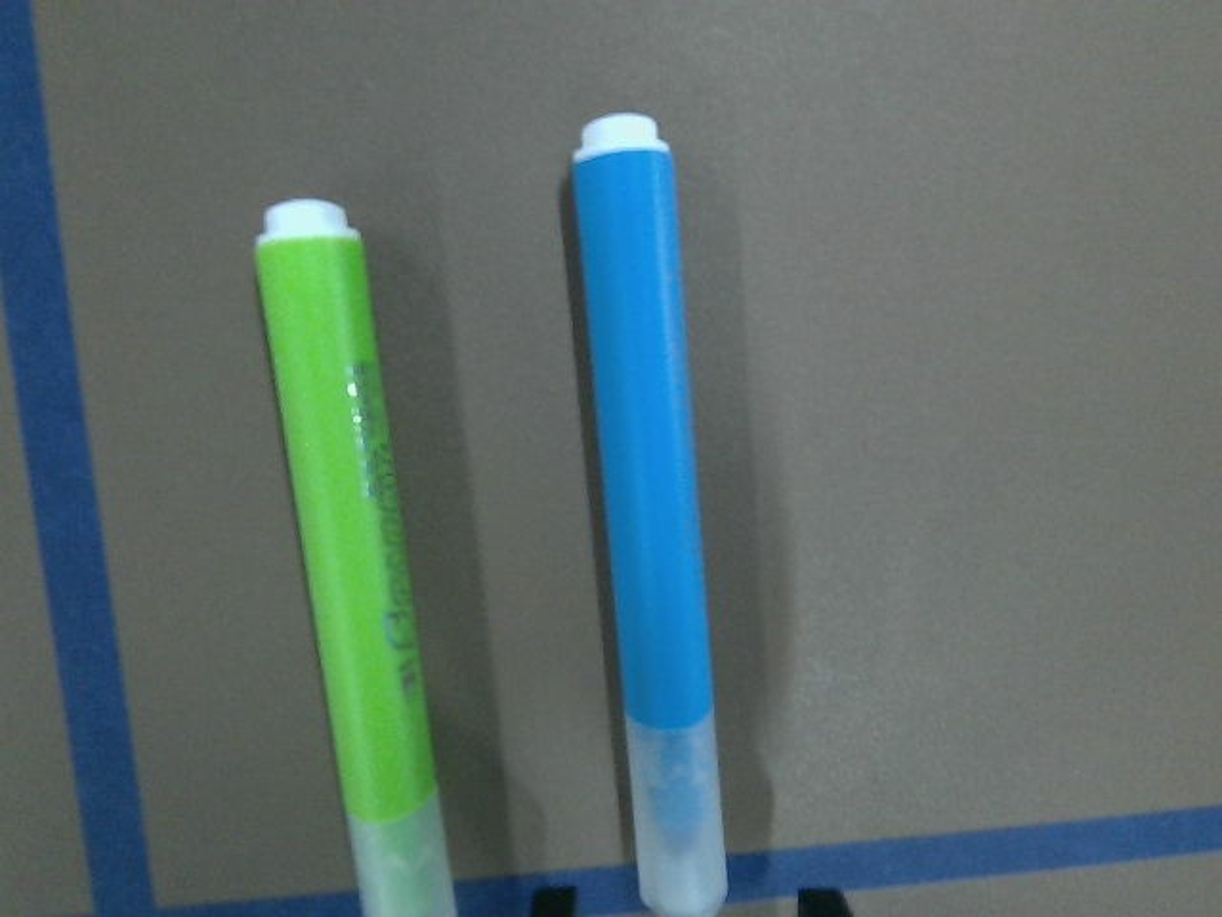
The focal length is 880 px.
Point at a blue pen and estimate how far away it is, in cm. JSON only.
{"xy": [621, 163], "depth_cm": 13.4}
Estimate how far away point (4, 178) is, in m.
0.137
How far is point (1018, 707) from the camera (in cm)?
16.9
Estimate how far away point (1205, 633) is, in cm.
17.1
